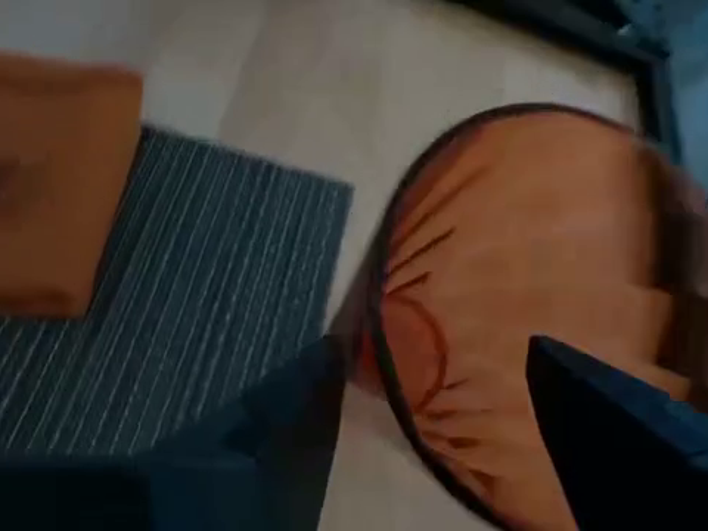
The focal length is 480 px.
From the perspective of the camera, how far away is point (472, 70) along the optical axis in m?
0.33

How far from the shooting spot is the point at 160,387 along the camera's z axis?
20.6 cm

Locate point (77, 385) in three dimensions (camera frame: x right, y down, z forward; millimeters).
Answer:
(-110, 48, 199)

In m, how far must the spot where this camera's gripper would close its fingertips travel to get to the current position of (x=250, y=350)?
0.13

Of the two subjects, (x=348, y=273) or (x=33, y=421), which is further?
(x=348, y=273)

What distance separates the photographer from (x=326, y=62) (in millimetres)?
300

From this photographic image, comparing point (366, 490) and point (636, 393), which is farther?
point (366, 490)

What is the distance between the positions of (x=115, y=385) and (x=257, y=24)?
0.22m

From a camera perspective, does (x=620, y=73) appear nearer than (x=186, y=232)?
No

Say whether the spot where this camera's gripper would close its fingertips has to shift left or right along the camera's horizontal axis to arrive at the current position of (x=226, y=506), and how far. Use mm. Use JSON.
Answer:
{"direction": "left", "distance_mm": 31}

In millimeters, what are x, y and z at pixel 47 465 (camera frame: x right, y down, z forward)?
(-23, 15, 37)

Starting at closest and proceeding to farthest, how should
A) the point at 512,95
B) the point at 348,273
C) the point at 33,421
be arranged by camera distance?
the point at 33,421 < the point at 348,273 < the point at 512,95

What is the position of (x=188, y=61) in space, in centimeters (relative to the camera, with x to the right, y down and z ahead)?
(-9.2, -11.4, 27.3)

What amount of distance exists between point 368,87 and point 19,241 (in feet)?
0.66

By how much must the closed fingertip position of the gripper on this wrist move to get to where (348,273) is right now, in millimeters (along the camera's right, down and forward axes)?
(-21, -15, 140)

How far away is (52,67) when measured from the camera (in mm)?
224

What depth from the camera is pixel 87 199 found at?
20.5 centimetres

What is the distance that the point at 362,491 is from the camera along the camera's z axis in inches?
8.41

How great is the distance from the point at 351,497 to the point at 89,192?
0.564ft

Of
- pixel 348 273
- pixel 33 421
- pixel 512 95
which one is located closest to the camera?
pixel 33 421

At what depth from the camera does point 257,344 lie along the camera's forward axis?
8.77 inches

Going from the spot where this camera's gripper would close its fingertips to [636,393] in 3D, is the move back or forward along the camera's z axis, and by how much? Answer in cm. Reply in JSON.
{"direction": "back", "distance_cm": 3.8}

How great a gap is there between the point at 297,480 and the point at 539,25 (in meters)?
0.39

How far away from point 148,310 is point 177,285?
16mm

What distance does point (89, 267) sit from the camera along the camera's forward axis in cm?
19.8

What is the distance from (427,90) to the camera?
0.31 meters

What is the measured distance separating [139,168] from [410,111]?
6.36 inches
